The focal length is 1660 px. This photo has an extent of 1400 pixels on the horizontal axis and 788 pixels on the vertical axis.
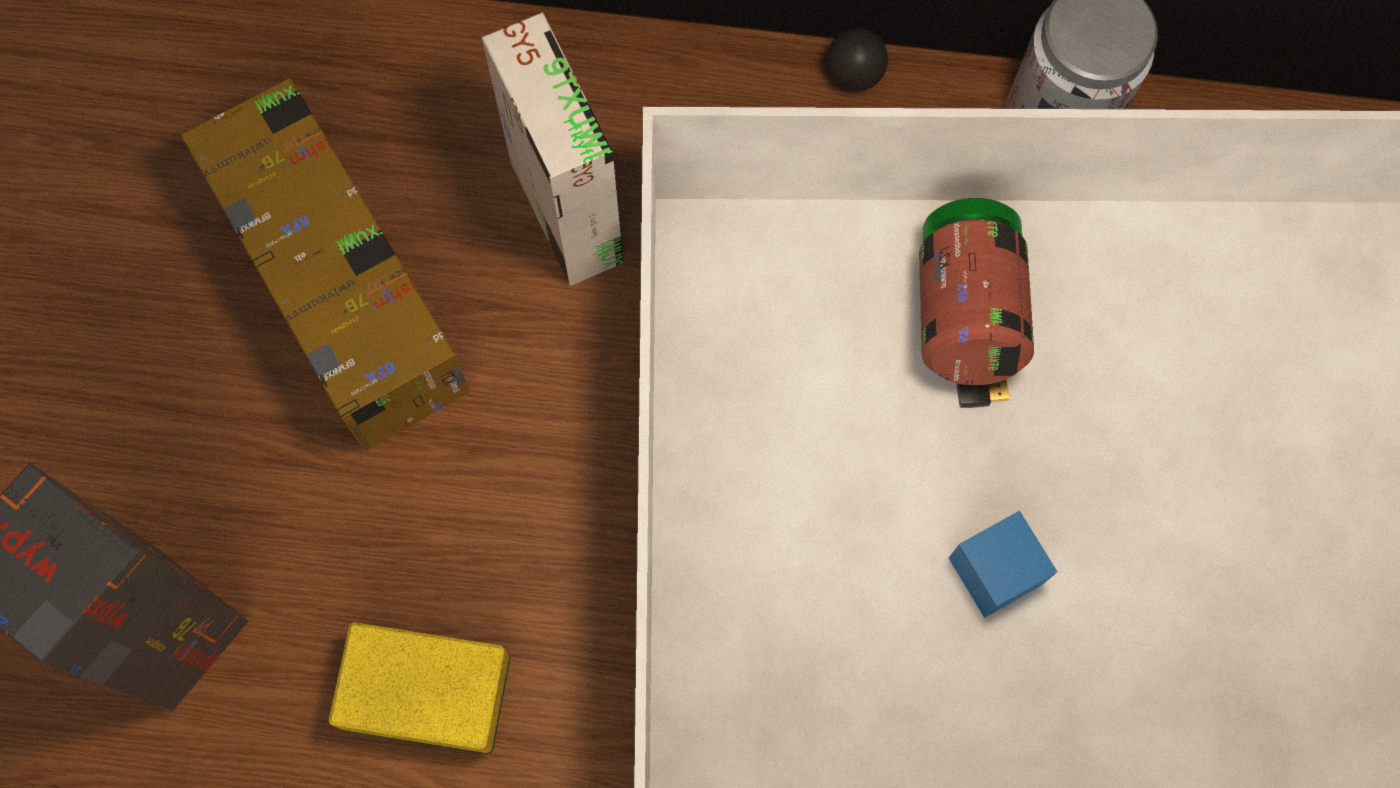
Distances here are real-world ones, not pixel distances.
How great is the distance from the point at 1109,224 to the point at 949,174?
114 mm

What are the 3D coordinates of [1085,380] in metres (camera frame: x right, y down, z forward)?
(0.236, -0.008, 1.018)

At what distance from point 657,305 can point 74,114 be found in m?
0.397

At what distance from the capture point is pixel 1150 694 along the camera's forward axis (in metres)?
0.962

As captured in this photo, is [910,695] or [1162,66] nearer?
[910,695]

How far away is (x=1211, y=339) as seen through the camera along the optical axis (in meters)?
1.026

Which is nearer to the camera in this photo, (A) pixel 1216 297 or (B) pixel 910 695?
(B) pixel 910 695

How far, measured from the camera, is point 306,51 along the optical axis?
1081 millimetres

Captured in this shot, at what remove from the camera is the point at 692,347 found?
3.351 feet

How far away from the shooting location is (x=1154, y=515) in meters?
0.993

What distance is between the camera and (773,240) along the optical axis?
1043 millimetres

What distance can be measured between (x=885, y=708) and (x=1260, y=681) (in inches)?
8.63

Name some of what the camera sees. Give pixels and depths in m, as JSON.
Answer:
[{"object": "box", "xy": [327, 264], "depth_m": 0.960}]

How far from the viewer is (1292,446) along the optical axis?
3.302 ft

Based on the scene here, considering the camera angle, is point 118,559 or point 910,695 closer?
point 118,559

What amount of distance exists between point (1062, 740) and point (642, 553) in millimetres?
280

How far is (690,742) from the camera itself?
3.123ft

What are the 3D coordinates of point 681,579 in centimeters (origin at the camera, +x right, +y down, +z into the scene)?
(-1.1, 10.9, 97.9)
